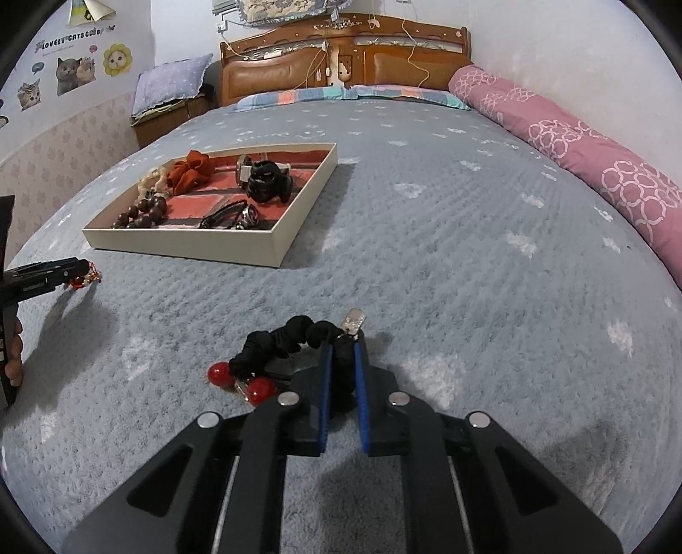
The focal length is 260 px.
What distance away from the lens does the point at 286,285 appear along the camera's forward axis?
189 mm

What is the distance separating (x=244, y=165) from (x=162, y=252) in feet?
0.49

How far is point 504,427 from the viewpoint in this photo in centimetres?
10.2

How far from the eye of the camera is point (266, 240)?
0.18 m

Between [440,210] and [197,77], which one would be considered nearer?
[440,210]

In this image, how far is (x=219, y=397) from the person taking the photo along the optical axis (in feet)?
0.42

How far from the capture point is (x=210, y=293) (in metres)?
0.18

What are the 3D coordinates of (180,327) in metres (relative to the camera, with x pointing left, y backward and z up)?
(0.117, -0.162, -0.034)

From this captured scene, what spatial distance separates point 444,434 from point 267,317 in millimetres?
133

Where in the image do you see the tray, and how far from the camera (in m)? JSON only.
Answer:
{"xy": [192, 245], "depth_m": 0.202}

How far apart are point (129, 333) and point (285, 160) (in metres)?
0.32

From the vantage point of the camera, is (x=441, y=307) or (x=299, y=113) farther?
(x=299, y=113)

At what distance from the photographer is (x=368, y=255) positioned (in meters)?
0.21

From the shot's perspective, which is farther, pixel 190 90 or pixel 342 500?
pixel 190 90

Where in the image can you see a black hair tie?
[281, 341]

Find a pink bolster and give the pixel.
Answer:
[576,145]

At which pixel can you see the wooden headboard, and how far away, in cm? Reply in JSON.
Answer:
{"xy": [341, 60], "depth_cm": 126.6}

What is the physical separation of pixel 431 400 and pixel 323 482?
0.07m

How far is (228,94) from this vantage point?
1.40m

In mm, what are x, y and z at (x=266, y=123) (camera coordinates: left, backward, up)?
(242, -706, 497)

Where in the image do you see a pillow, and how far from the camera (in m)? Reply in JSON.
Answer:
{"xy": [171, 85], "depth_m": 1.157}

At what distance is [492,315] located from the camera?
157 mm
